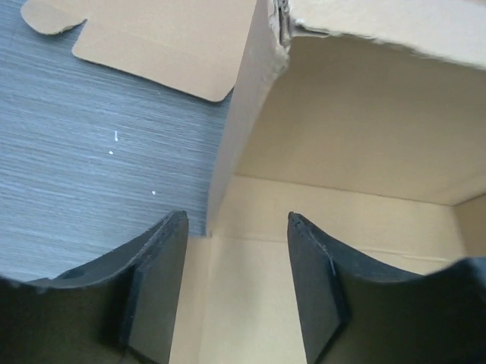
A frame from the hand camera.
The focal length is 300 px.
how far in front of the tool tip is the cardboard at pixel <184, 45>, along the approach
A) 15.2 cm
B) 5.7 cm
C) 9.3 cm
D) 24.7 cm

D)

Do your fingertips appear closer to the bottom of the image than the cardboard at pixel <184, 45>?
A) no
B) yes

B)

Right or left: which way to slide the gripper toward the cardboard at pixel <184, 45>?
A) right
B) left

B)

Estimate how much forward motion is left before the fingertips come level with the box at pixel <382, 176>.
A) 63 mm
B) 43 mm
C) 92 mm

C)

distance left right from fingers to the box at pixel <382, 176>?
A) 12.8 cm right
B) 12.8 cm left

A)

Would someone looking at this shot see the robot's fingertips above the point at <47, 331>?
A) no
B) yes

B)

